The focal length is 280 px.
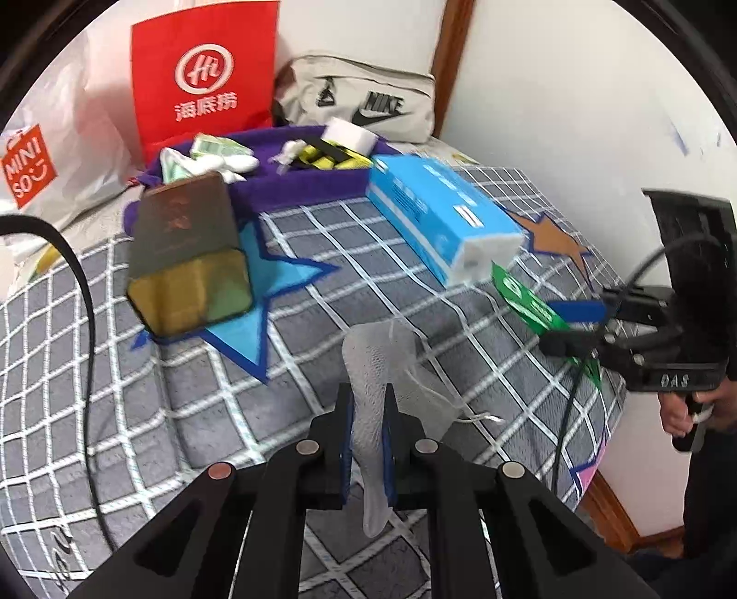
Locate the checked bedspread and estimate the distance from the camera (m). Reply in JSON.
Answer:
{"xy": [137, 368], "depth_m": 0.143}

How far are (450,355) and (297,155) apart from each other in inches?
11.03

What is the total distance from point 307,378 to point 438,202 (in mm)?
173

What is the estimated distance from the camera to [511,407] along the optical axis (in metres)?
0.176

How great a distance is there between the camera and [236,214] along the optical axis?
24.0 cm

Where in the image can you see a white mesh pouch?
(376,363)

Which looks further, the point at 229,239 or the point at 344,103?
the point at 344,103

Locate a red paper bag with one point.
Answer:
[202,74]

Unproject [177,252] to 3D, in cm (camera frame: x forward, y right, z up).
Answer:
(13.2, -10.6, 3.8)

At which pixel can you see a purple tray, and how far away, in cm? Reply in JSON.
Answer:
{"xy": [295, 184], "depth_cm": 25.3}

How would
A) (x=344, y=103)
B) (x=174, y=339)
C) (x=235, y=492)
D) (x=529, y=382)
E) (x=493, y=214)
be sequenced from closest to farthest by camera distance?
1. (x=235, y=492)
2. (x=174, y=339)
3. (x=529, y=382)
4. (x=493, y=214)
5. (x=344, y=103)

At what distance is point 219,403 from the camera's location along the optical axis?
0.144 m

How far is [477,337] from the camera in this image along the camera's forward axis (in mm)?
207

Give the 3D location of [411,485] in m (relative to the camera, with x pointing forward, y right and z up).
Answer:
(0.066, 0.013, -0.044)

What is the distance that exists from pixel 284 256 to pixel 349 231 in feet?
0.234

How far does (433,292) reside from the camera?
225mm

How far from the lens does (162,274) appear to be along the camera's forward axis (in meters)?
0.126

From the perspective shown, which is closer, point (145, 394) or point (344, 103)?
point (145, 394)

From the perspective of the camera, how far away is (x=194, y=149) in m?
0.234

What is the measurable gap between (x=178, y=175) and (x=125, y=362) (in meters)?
0.210

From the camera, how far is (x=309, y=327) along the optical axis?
18.6cm
